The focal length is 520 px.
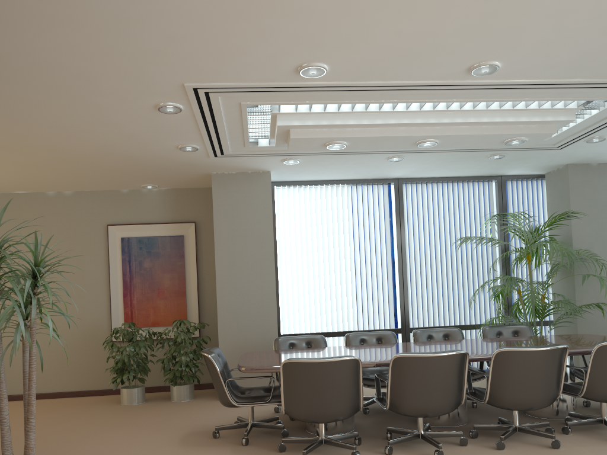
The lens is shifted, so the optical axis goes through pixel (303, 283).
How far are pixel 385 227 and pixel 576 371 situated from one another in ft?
11.2

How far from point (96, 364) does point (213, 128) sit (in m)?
4.33

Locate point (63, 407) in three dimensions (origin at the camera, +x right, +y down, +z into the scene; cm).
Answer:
(-317, 165, 692)

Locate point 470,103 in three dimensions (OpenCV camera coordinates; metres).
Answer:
(1.59, -1.71, 4.98)

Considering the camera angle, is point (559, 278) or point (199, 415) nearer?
point (199, 415)

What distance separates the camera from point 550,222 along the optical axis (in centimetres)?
696

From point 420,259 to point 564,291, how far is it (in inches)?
83.1

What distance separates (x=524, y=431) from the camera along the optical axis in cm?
450

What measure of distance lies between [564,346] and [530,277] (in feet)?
10.5

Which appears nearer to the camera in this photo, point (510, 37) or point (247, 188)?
point (510, 37)

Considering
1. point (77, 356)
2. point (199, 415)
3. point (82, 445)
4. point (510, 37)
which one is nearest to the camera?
point (510, 37)

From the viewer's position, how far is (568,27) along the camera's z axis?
3.46 meters

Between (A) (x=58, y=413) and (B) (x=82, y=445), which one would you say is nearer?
(B) (x=82, y=445)

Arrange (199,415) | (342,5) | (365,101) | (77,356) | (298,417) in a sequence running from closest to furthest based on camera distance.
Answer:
(342,5)
(298,417)
(365,101)
(199,415)
(77,356)

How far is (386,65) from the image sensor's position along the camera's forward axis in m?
3.91

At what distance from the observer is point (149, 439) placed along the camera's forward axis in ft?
16.8

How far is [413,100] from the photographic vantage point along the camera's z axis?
4.65 m

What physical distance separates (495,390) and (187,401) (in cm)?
414

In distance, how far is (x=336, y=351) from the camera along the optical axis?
5451mm

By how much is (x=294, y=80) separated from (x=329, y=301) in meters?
4.25

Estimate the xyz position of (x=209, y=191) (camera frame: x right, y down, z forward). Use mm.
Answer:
(-1423, -1394, 7917)

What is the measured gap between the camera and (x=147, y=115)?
187 inches

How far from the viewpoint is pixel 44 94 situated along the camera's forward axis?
4162 mm
